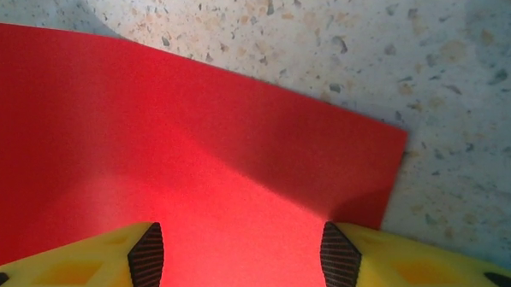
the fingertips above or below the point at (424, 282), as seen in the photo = above
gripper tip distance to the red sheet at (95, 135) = 8.7 cm
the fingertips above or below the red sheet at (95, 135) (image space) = below
